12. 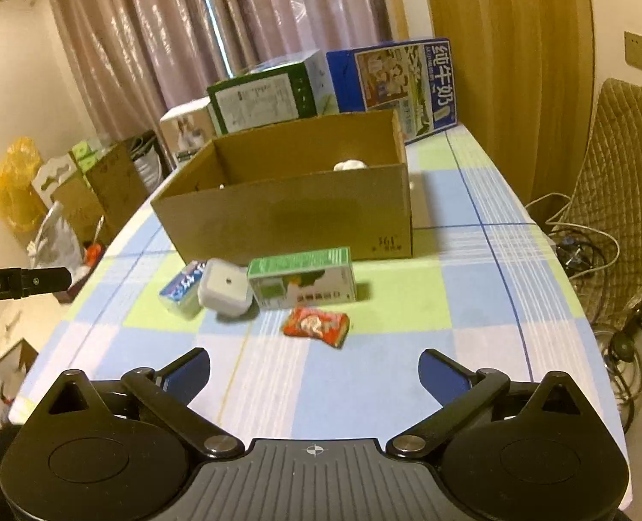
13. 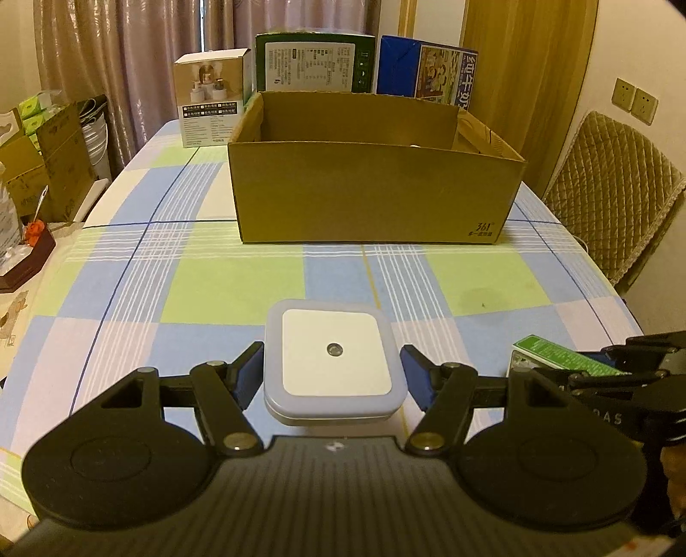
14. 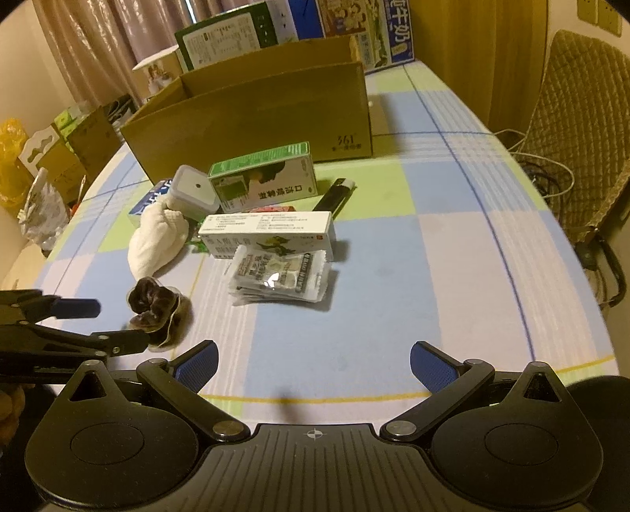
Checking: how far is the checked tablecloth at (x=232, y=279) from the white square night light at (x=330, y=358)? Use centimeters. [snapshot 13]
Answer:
23
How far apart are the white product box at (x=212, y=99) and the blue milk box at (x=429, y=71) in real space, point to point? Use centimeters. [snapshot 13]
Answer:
42
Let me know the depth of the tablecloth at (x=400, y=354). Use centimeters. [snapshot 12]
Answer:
30
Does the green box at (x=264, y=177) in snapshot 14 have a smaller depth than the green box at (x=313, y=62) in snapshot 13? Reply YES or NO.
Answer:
YES
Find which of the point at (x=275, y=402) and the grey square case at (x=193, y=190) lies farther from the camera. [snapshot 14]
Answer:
grey square case at (x=193, y=190)
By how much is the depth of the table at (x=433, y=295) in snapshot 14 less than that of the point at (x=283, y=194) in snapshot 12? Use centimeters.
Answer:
13
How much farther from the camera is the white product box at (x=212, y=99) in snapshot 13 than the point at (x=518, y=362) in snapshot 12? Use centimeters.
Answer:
25
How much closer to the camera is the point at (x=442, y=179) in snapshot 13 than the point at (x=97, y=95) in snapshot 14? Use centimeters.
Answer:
97
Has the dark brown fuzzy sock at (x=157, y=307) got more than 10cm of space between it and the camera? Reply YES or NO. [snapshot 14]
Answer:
YES
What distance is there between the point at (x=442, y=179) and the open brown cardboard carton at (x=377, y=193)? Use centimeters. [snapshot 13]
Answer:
7
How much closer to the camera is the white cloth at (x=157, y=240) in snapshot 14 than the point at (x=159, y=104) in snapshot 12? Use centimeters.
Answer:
119
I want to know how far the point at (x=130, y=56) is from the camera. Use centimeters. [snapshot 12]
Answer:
128
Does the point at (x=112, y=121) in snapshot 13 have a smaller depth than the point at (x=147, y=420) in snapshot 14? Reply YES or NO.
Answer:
NO
